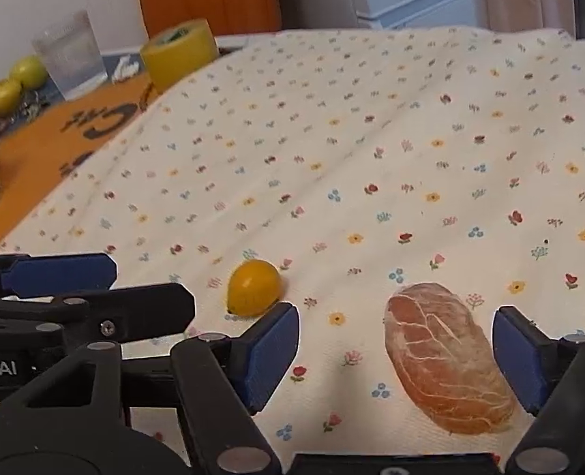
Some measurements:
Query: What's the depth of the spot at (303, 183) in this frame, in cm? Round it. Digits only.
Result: 31
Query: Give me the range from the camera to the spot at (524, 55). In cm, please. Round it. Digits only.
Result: 34
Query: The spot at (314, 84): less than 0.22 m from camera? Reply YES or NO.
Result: NO
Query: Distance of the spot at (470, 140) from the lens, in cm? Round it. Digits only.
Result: 29
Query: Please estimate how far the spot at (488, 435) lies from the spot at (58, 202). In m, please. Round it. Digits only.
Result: 0.37
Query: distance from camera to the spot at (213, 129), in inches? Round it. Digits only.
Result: 16
